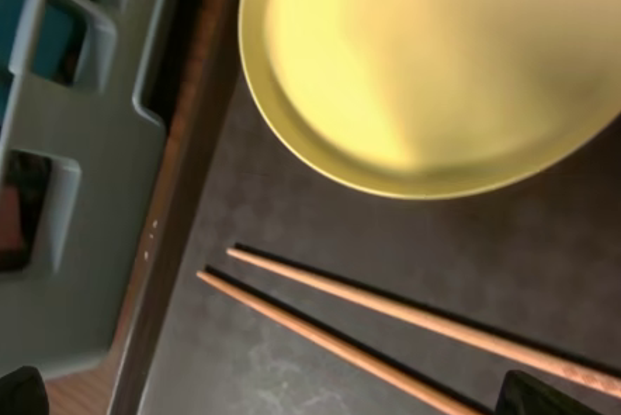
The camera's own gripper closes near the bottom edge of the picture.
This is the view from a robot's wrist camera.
the black tray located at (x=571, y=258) left/right of gripper: right
the black tray offset from the jaw tips along pointing direction: 10.6 cm
